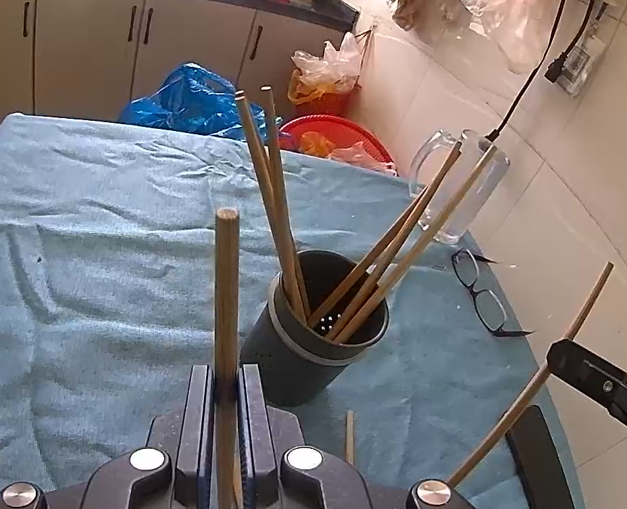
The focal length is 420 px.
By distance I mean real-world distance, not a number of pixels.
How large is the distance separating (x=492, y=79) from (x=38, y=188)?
82.1 cm

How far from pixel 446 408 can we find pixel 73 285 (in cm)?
36.2

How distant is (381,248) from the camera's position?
0.971 ft

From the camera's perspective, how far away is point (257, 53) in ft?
4.287

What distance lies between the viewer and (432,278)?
511 millimetres

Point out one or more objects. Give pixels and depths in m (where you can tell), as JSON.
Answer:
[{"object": "clamped chopstick", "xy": [228, 320]}, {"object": "gray holder", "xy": [314, 340], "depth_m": 0.248}]

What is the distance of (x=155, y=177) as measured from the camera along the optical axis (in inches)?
17.37

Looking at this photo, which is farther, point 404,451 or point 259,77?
point 259,77

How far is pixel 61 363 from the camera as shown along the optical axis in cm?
25.4

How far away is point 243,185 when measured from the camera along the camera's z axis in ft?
1.617

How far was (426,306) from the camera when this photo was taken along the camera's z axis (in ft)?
1.537

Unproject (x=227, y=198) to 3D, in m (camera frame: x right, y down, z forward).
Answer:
(-0.097, -0.064, 0.463)

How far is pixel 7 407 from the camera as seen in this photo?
8.32 inches

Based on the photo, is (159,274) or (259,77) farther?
(259,77)

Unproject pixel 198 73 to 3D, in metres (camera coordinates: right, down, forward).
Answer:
(-0.243, -0.412, 0.850)

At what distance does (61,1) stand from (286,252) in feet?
4.326

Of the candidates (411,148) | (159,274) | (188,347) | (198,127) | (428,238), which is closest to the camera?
(428,238)

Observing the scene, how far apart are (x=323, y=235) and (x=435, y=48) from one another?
71.9cm
